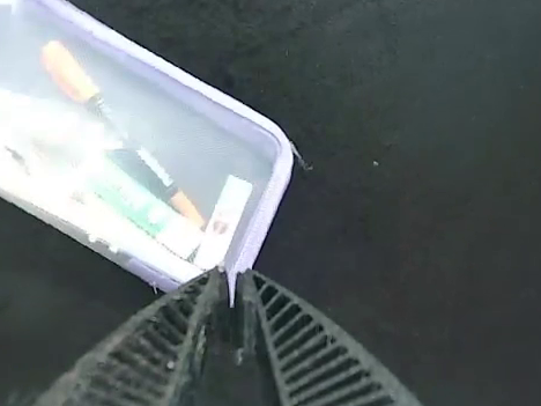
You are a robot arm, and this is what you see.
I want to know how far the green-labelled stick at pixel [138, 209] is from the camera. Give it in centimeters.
29.2 centimeters.
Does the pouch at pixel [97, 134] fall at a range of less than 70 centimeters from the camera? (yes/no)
Yes.
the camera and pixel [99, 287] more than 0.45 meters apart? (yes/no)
No.
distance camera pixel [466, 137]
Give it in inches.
15.1 inches.
